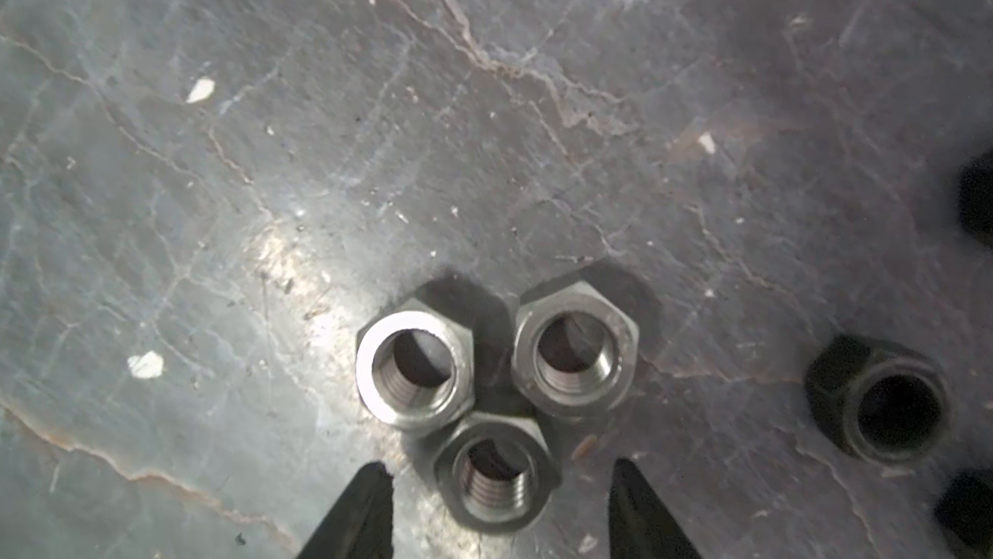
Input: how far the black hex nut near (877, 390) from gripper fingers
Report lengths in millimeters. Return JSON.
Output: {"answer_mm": 78}
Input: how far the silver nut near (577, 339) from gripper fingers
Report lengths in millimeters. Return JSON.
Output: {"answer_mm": 33}
